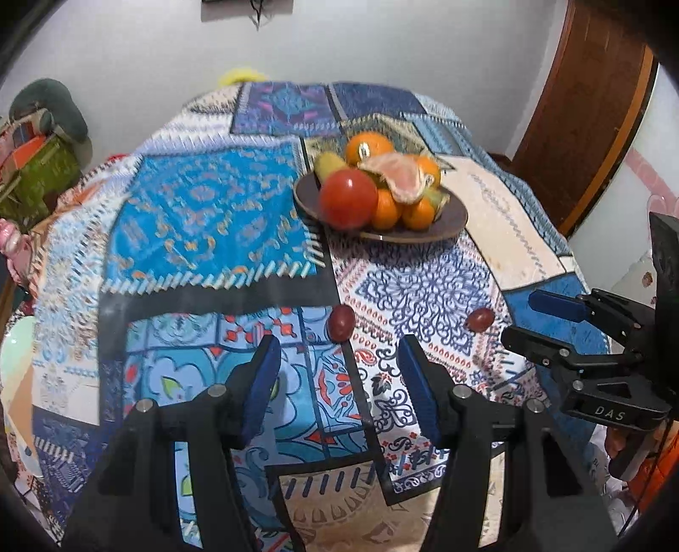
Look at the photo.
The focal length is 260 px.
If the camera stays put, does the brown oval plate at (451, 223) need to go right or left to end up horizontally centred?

left

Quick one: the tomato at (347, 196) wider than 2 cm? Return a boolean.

true

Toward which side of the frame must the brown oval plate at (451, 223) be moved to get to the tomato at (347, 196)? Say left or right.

left

